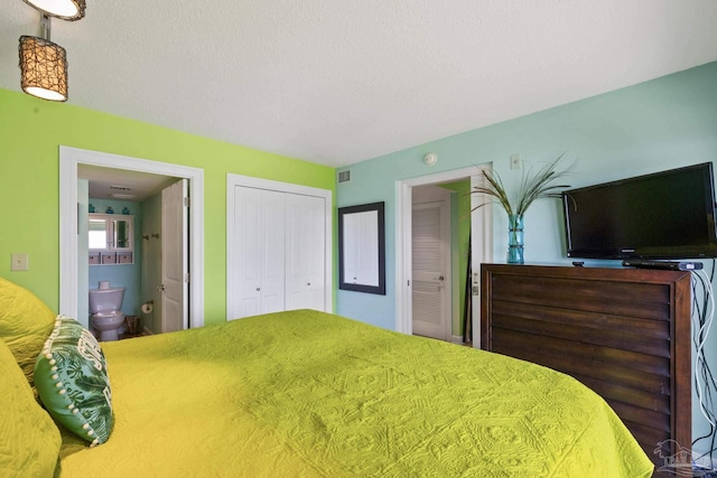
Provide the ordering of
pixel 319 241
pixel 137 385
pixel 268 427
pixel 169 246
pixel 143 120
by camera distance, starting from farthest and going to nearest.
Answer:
1. pixel 319 241
2. pixel 169 246
3. pixel 143 120
4. pixel 137 385
5. pixel 268 427

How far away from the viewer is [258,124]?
8.36 ft

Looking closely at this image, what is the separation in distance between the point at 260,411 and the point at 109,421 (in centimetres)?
39

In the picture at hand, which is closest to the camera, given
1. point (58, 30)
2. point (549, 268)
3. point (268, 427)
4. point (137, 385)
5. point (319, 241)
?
point (268, 427)

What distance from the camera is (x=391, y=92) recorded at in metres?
2.04

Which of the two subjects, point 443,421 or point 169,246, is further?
point 169,246

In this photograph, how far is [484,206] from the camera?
8.70ft

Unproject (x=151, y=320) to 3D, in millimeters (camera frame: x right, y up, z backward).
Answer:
(-2925, -1157, -4414)

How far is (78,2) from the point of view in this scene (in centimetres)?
103

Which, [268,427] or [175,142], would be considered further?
[175,142]

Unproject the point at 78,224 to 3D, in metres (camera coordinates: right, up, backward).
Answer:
(-2.38, 0.12, -2.66)

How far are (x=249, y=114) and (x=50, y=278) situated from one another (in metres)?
1.75

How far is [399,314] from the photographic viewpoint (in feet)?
10.8

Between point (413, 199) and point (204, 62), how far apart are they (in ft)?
10.6

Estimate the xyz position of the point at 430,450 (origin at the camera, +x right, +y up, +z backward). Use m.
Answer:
(0.17, -0.51, -0.75)

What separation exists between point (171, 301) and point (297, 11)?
2.82 m

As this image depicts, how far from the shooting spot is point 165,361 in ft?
4.40

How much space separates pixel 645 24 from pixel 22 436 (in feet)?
8.31

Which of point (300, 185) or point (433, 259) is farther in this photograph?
point (433, 259)

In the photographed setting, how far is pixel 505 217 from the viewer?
8.23 feet

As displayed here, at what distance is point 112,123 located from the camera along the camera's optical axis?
7.68 ft

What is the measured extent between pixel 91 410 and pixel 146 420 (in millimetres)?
139

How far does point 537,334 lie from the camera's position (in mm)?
1981
